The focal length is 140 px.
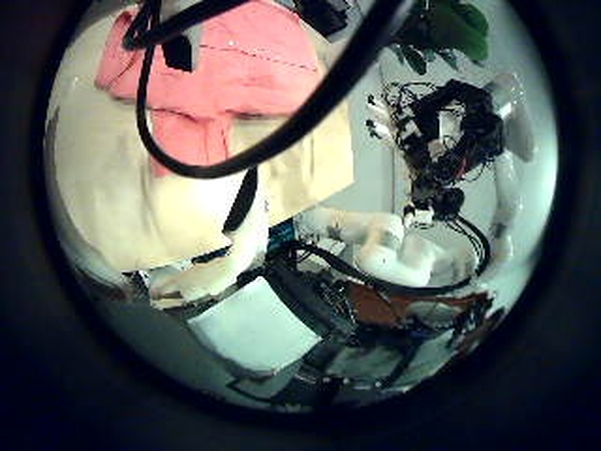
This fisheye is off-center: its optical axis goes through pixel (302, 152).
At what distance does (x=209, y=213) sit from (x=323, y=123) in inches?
18.27

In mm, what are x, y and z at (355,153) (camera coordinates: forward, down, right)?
(1147, 7, 445)

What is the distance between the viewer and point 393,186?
38.65 inches

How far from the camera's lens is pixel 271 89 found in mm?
359

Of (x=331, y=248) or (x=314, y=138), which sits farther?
(x=331, y=248)

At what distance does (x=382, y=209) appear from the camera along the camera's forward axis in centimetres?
104.7

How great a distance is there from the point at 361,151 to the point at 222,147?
1.082 m

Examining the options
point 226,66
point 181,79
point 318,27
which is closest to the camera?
point 181,79

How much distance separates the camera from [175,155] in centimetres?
18.3

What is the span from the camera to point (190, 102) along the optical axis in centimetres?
19.7

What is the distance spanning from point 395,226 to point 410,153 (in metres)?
0.224

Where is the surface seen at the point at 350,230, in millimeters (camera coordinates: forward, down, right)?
(342, 210, 128)

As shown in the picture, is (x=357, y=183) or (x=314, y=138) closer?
(x=314, y=138)

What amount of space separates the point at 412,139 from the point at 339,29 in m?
1.556

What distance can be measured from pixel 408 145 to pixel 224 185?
0.325 m

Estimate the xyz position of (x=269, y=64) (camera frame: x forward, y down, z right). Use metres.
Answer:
(0.353, -0.245, -0.093)

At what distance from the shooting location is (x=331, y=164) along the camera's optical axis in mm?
563

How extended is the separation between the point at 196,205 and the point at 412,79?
131.6 centimetres

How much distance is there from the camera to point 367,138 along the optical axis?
107.8 centimetres

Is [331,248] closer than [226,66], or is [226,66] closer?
[226,66]

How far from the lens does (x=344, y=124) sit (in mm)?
677

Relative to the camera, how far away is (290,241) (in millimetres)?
431

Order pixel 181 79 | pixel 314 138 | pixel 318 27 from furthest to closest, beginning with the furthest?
pixel 318 27 > pixel 314 138 > pixel 181 79
